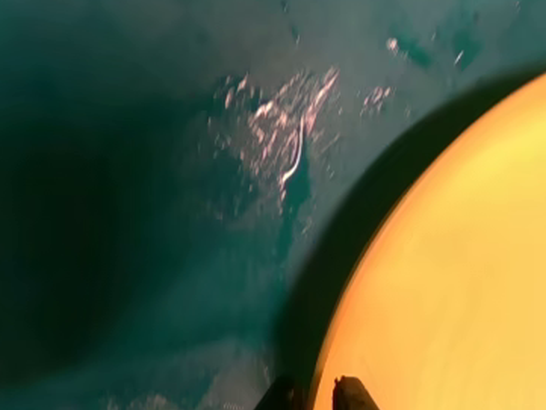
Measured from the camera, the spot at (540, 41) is 0.118 m away.
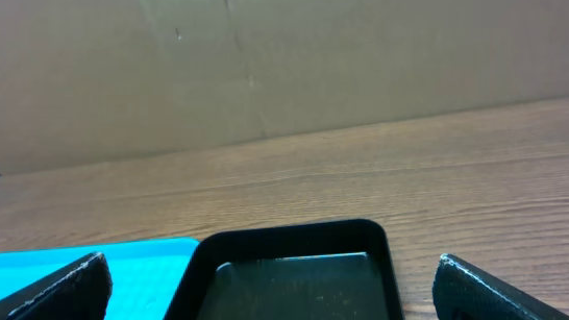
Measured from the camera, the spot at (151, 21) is 0.570 m away.
